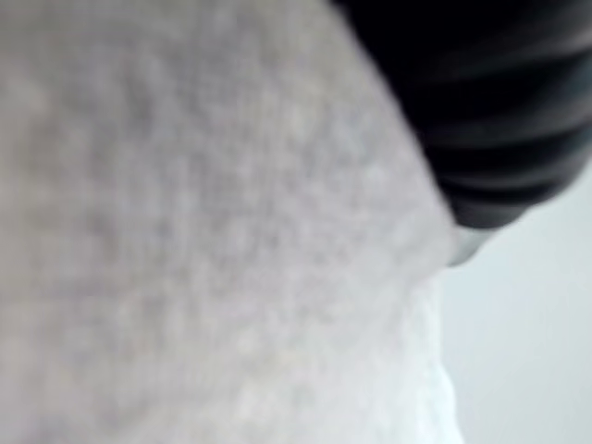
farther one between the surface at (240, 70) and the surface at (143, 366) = surface at (143, 366)
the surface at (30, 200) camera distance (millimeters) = 59
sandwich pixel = Sandwich not found
